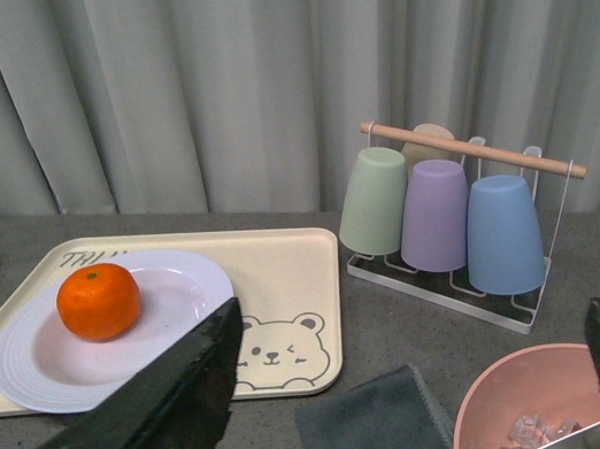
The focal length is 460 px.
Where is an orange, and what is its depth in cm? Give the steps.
Pixel: (99, 303)
Endpoints: (87, 266), (111, 338)
Size in the image = √((111 − 87)² + (338 − 266)²) = 76 px
Actual size ≈ 7.9 cm
Depth = focal length × actual size / size in the image = 460 × 7.9 / 76 = 47.8 cm
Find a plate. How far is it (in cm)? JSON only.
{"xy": [56, 372], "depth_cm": 43.7}
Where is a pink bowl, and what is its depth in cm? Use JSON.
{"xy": [548, 381], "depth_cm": 36.4}
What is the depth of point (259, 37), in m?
0.581
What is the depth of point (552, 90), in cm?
65.9
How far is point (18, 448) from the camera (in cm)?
38.8
